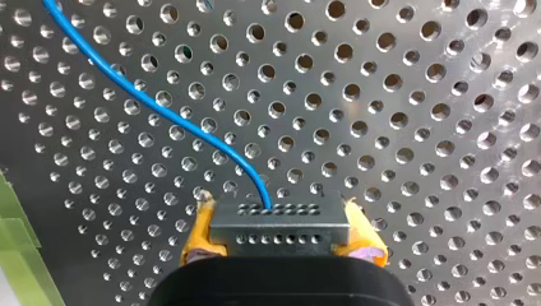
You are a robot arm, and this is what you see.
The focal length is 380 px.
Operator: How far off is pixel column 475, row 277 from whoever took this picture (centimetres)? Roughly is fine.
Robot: 23
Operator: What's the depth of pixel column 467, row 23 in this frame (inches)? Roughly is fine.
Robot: 7
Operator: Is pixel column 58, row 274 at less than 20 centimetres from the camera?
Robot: No.
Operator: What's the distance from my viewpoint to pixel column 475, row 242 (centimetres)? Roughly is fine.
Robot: 22
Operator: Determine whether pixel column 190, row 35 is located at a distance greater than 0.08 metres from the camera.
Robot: Yes.
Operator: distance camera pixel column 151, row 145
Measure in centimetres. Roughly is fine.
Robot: 23
